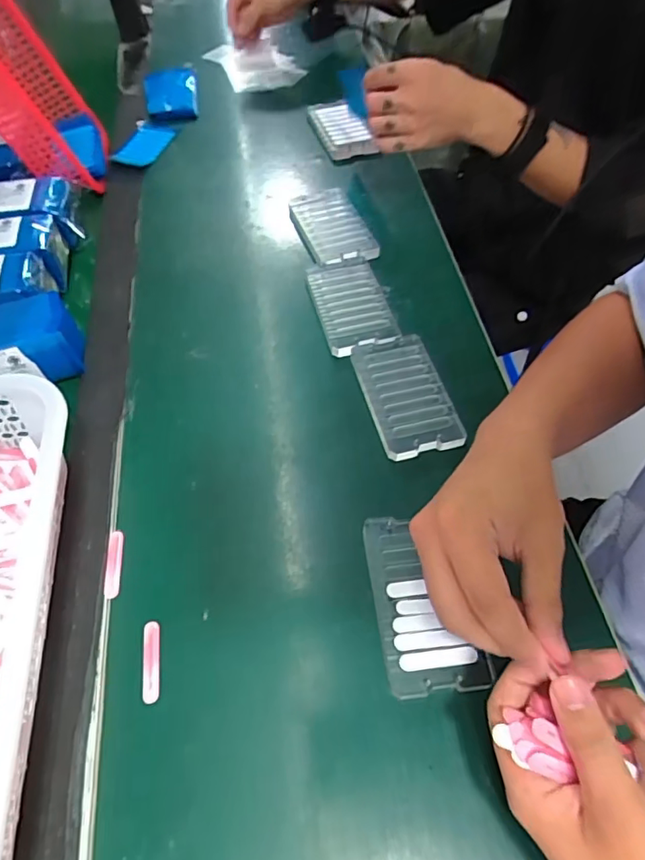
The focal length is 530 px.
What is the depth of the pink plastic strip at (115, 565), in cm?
39.7
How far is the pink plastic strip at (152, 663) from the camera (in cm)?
35.9
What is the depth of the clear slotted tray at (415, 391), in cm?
47.2
